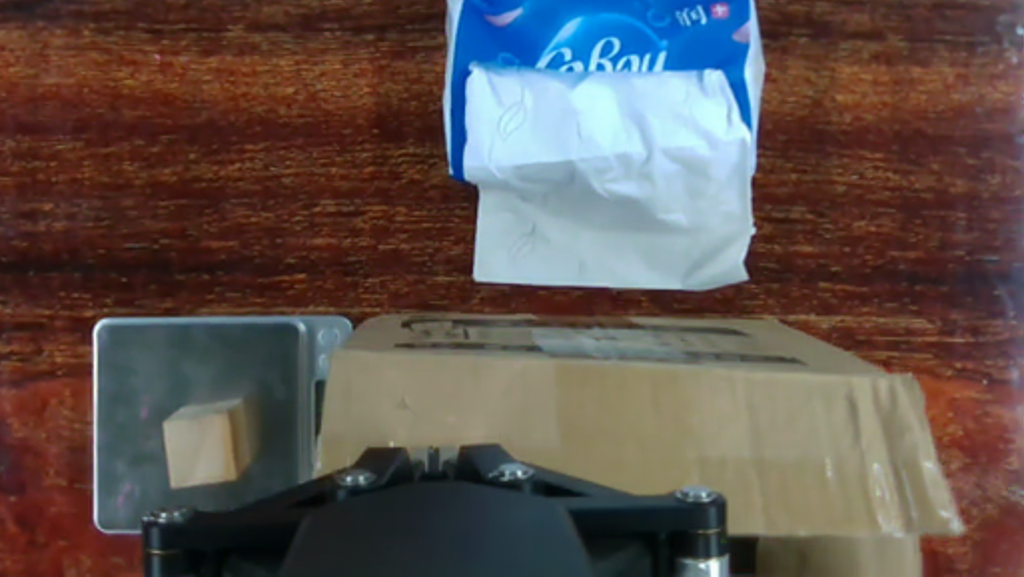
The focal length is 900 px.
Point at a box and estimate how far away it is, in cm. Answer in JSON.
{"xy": [653, 406], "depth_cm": 31.6}
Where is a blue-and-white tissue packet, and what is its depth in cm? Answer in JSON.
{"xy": [607, 66], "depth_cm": 41.3}
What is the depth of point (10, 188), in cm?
46.5
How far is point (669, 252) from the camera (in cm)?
46.0
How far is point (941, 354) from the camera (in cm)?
46.6
